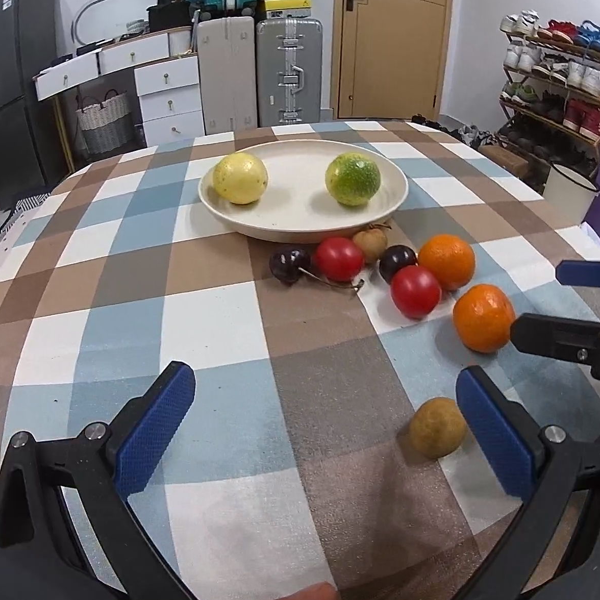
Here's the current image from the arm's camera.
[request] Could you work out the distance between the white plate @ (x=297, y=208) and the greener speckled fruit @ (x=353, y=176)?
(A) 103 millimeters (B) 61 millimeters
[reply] B
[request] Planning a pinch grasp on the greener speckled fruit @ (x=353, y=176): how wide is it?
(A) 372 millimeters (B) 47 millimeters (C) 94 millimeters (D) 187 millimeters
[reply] B
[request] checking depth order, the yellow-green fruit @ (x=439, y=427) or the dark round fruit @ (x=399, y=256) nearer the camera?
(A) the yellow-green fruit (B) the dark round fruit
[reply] A
